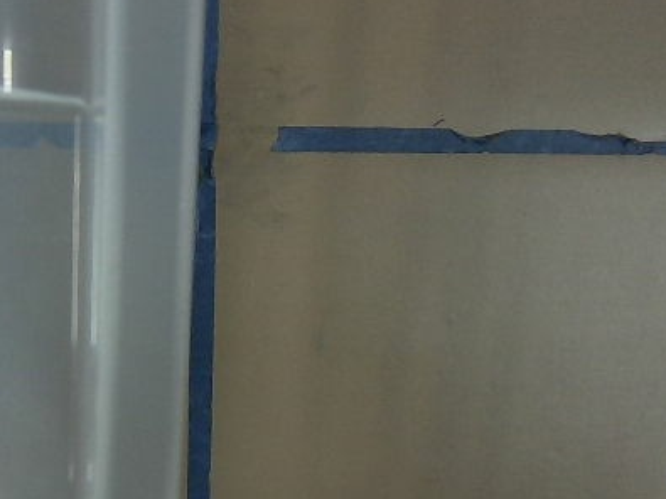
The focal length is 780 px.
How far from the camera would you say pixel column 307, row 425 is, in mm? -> about 347 mm
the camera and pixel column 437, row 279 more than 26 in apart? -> no
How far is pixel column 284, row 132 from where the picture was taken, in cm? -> about 31.3 cm
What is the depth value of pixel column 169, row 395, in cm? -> about 33.0 cm
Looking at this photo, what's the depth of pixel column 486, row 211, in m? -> about 0.340 m
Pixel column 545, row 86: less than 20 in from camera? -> yes
